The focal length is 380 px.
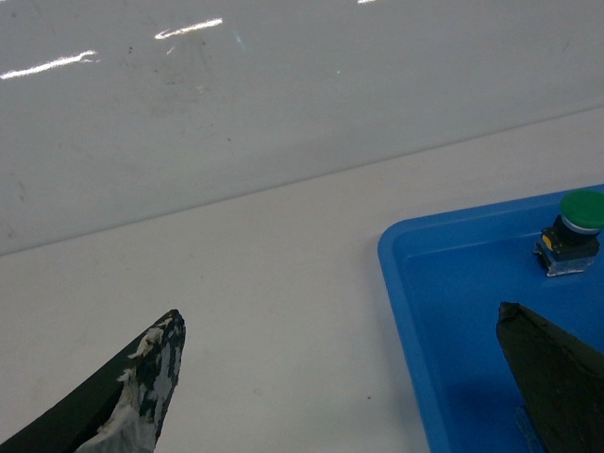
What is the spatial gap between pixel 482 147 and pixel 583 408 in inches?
17.52

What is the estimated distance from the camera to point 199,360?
13.65 inches

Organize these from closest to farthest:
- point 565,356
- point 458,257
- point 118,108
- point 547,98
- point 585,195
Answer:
point 565,356, point 585,195, point 458,257, point 118,108, point 547,98

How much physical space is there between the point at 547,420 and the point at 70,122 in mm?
503

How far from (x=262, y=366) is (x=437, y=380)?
0.475 feet

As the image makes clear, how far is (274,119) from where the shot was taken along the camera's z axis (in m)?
0.457

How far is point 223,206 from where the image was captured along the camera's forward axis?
0.478 m

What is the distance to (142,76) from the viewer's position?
413mm

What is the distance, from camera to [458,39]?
1.415 feet

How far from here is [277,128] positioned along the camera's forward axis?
46.4 cm

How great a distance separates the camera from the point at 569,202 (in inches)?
11.44

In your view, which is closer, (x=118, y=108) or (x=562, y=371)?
(x=562, y=371)

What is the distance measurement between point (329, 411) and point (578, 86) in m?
0.499

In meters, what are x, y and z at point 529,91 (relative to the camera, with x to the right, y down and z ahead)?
(0.276, -0.186, 0.477)

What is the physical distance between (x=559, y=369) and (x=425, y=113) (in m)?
0.445

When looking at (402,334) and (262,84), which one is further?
(262,84)

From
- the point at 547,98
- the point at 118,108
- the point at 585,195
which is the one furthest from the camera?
the point at 547,98

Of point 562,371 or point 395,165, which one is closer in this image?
point 562,371

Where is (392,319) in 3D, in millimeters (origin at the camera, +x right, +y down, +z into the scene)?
(72, 73, 338)

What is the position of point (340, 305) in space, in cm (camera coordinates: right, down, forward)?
(2.8, 6.3, 35.7)

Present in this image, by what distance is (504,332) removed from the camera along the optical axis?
0.110 m

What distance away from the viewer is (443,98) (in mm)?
468

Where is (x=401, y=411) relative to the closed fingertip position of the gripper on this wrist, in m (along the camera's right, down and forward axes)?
(0.060, 0.110, 0.189)

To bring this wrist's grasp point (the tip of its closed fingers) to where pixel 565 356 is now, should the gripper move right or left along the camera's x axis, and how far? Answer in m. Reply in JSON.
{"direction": "right", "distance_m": 0.045}

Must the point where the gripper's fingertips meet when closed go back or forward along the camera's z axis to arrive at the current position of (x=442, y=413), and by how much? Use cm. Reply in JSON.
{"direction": "forward", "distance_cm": 17.7}

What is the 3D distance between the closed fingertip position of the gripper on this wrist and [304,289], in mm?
277

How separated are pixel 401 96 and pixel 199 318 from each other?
34.4cm
